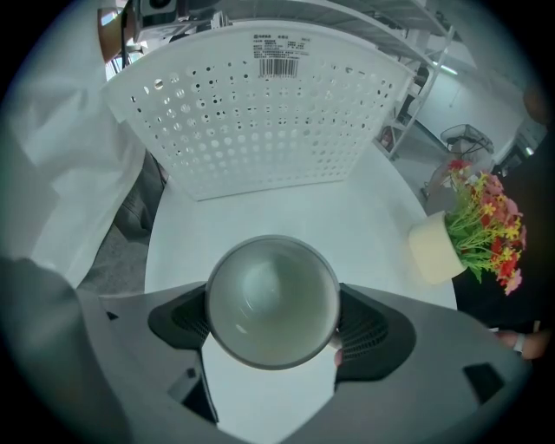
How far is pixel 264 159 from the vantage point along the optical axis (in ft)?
0.574

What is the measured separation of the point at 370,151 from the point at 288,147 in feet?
1.074

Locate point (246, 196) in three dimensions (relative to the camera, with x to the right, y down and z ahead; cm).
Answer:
(-5.3, -4.3, 23.3)

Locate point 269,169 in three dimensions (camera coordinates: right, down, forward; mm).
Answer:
(-10, -78, 194)

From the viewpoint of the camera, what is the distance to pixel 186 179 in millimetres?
175

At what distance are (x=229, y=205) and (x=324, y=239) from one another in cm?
17.2

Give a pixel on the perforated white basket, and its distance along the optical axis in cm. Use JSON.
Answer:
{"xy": [261, 105], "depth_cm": 10.7}

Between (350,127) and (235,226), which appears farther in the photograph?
(235,226)

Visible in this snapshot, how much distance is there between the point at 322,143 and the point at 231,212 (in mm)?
179

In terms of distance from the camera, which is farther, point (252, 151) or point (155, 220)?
point (155, 220)

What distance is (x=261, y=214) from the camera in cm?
21.7

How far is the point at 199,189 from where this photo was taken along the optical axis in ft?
0.664

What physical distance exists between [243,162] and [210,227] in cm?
11.8

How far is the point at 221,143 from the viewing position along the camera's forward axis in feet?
0.454

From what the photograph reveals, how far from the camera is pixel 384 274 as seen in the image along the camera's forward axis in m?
0.170

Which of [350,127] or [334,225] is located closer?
[350,127]

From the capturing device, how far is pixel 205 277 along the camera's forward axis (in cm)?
17.0

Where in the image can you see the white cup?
[270, 296]

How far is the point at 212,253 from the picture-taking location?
0.187 meters
